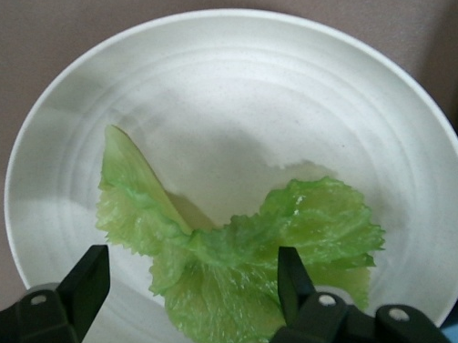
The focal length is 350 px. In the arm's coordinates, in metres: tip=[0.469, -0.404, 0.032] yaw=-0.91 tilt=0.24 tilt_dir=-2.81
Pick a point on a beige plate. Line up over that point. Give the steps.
Beige plate: pixel (221, 98)
Going straight down, the gripper lands at: (196, 254)
Offset right in the picture ≈ 0.012 m
Offset up in the picture ≈ 0.076 m
Picture right, in the arm's axes = (cos(yaw), sin(yaw)) = (cos(-0.91), sin(-0.91)) = (0.614, -0.790)
Picture up, in the arm's axes = (-sin(yaw), cos(yaw)) = (0.790, 0.614)
Move = offset right * picture right + offset up * picture up = 0.012 * (0.614, -0.790) + 0.076 * (0.790, 0.614) = (0.067, 0.037) m
Goal = tip + move = (0.469, -0.404) + (0.067, 0.037) = (0.536, -0.367) m
Distance to move = sqrt(0.067^2 + 0.037^2) = 0.077 m
Lined up before the move (within 0.02 m)? 0.077 >= 0.02, so no
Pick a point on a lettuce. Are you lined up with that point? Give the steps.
Lettuce: pixel (258, 271)
Going straight down, the gripper lands at: (196, 254)
Offset right in the picture ≈ 0.030 m
Offset up in the picture ≈ -0.007 m
Picture right, in the arm's axes = (cos(yaw), sin(yaw)) = (cos(-0.91), sin(-0.91)) = (0.614, -0.790)
Picture up, in the arm's axes = (-sin(yaw), cos(yaw)) = (0.790, 0.614)
Move = offset right * picture right + offset up * picture up = 0.030 * (0.614, -0.790) + (-0.007) * (0.790, 0.614) = (0.013, -0.028) m
Goal = tip + move = (0.469, -0.404) + (0.013, -0.028) = (0.482, -0.432) m
Distance to move = sqrt(0.013^2 + (-0.028)^2) = 0.031 m
Lined up (within 0.02 m)? 0.031 >= 0.02, so no
